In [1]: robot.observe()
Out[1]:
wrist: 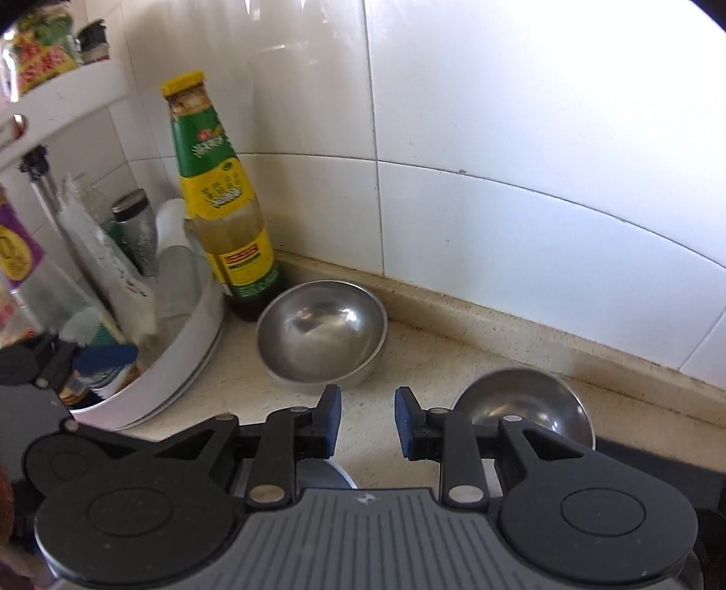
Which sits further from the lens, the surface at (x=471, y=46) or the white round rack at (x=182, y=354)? the white round rack at (x=182, y=354)
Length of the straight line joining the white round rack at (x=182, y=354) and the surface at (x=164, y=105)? approx. 30.5cm
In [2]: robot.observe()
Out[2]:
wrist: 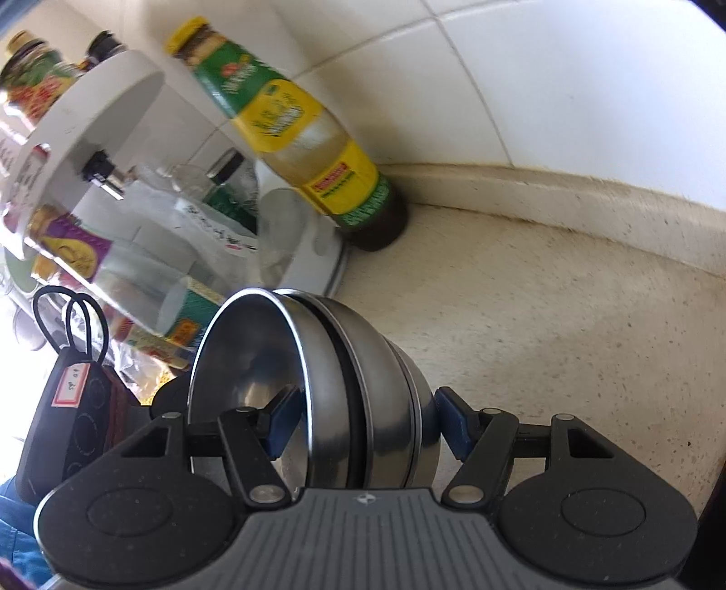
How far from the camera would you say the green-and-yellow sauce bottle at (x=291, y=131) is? approx. 22.0cm
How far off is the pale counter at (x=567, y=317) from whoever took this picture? approx. 19.3cm
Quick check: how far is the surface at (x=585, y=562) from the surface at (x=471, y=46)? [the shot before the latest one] approx. 25.7cm
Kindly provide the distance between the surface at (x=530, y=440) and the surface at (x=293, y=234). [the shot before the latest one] approx. 33.0cm
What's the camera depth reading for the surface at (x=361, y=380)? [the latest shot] approx. 9.6cm
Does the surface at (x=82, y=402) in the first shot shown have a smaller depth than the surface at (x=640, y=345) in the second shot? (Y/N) N
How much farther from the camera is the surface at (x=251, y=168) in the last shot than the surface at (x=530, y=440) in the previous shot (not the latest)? 32.9cm
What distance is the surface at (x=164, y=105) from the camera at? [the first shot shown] approx. 30.5cm
